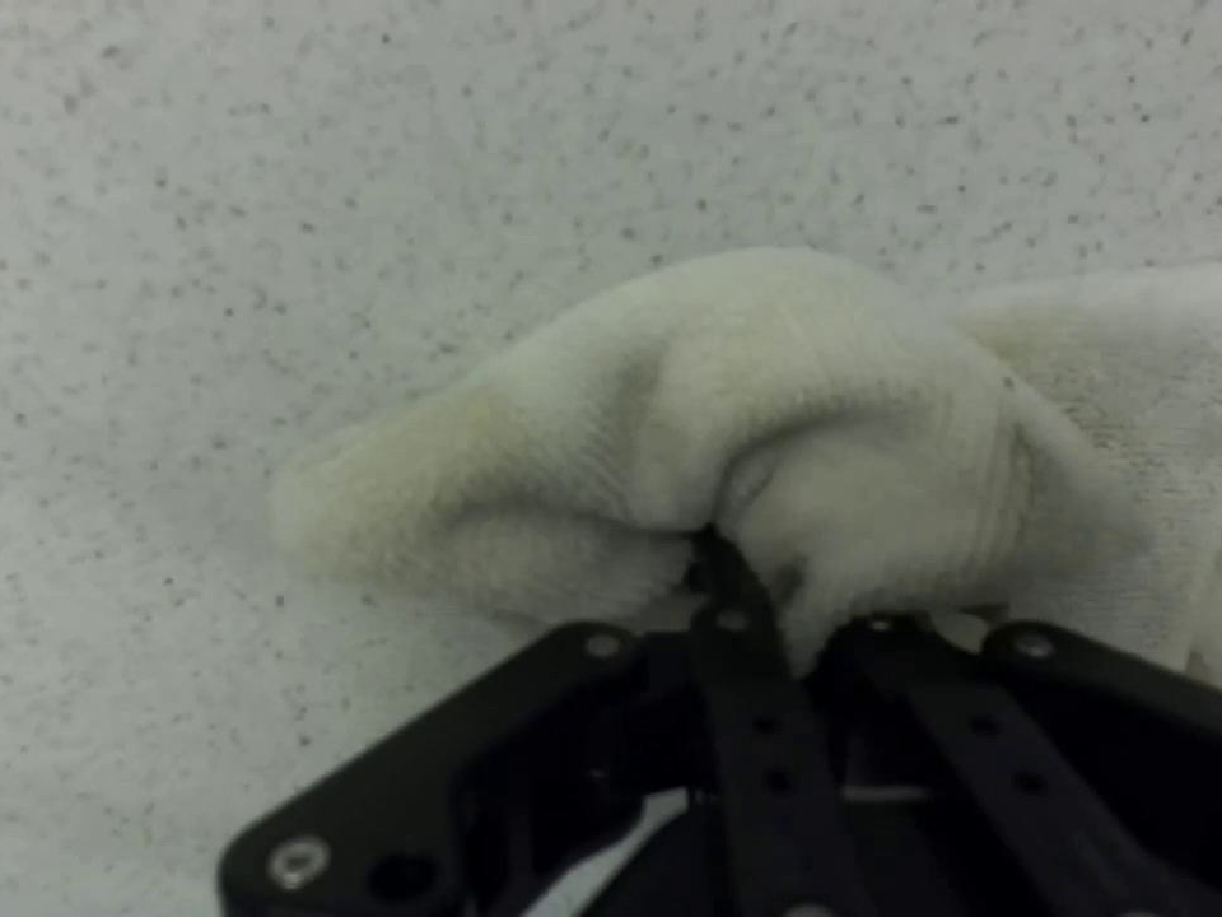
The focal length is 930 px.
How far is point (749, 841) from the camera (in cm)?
7.9
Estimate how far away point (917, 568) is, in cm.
13.8
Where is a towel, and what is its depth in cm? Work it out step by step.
Location: (774, 368)
Endpoints: (807, 667), (827, 253)
Apparent span = sqrt((827 - 807)^2 + (667 - 253)^2) = 414 px
True span ≈ 6.3 cm
Distance from the camera = focal length * true span / apparent span = 930 * 6.3 / 414 = 14.2 cm
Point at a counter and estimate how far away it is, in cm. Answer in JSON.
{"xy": [74, 320], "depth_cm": 14.9}
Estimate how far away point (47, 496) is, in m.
0.16
